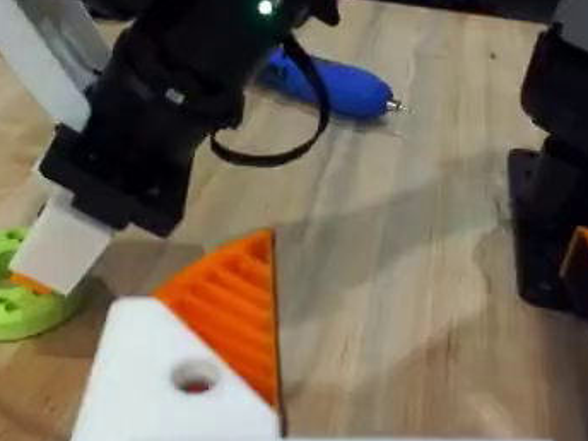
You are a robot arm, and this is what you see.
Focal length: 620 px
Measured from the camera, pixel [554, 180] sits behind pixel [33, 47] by 19cm.
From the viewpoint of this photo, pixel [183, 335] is 14cm away.
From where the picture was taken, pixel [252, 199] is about 49cm away.
